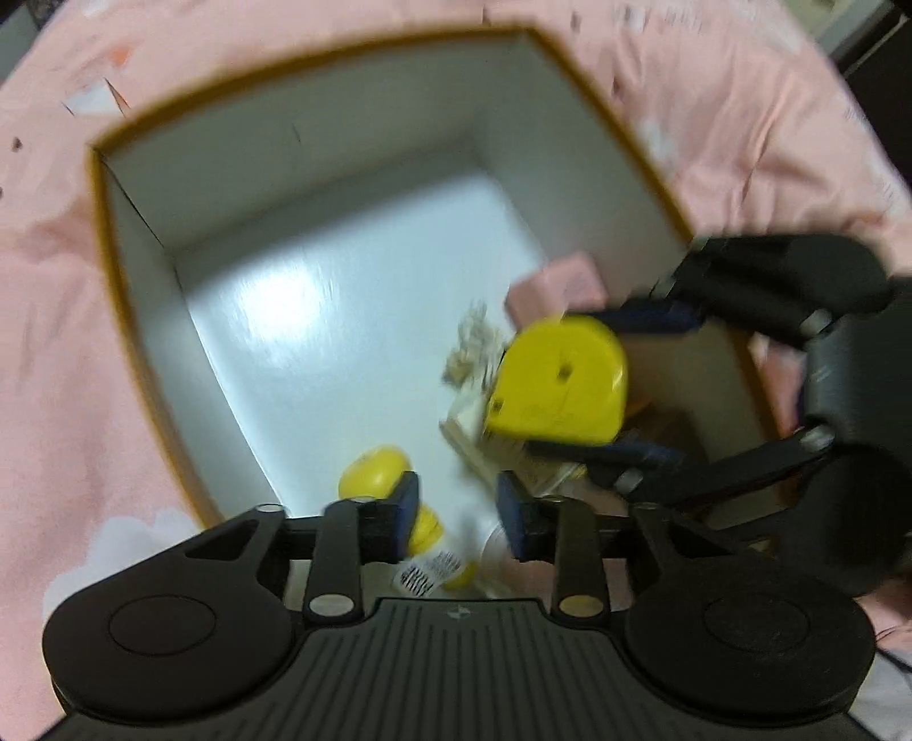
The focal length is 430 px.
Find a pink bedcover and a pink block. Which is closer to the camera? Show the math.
Pink bedcover: at (758, 137), depth ≈ 25.9 cm
Pink block: at (565, 284), depth ≈ 21.2 cm
Compare the depths: 21.2 < 25.9
Closer: pink block
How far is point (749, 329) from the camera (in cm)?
12.2
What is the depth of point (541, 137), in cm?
20.0
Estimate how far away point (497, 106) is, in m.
0.21
